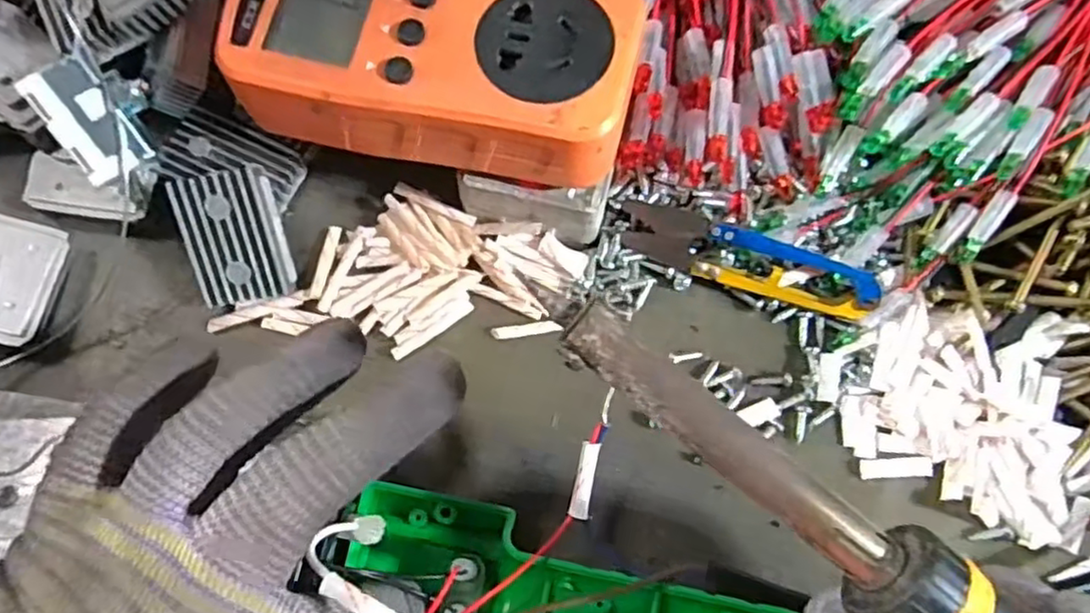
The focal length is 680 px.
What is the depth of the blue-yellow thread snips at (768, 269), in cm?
25.4
